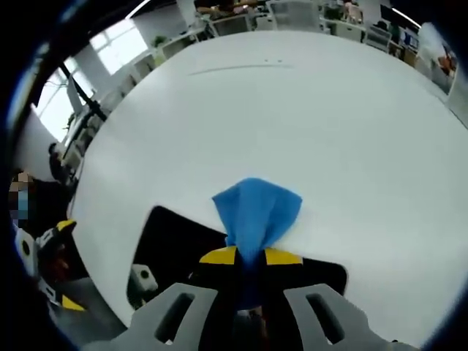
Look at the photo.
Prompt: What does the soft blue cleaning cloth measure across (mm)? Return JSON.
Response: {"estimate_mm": 56}

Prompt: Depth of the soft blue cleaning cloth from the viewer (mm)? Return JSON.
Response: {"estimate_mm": 108}

